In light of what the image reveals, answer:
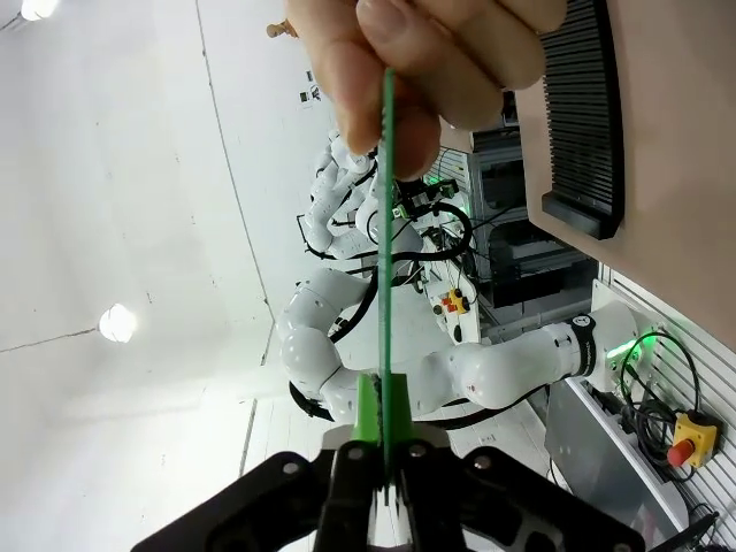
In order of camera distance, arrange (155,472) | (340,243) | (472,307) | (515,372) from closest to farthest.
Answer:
1. (515,372)
2. (340,243)
3. (472,307)
4. (155,472)

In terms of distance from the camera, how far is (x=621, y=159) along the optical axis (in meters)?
0.485

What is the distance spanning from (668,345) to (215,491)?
3266mm

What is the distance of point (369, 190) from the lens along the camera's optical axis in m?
1.814

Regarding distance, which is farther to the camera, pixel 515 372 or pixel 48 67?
pixel 48 67

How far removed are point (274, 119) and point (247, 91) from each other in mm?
471

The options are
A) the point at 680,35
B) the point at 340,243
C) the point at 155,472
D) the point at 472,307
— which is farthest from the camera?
the point at 155,472

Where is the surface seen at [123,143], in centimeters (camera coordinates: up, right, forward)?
(175.9, -302.6, 423.8)

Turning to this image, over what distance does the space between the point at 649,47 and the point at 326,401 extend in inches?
30.33

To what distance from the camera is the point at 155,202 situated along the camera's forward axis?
182.26 inches

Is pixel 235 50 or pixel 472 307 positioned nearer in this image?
pixel 472 307

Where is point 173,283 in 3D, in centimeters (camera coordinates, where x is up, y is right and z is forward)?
(4.2, -262.9, 509.4)

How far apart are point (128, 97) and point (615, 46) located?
17.169 ft

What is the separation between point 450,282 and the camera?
227.1 cm

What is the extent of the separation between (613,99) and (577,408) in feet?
2.527

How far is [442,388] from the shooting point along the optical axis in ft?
2.453

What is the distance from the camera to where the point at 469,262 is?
1907 mm

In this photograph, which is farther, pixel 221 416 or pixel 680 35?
pixel 221 416

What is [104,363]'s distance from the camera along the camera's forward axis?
5026 millimetres

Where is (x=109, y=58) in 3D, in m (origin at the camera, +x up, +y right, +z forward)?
(2.765, -3.154, 3.753)

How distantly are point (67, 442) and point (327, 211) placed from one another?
4.120 meters

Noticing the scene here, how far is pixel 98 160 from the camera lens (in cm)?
423.2

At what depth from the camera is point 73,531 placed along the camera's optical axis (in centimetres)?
241.0
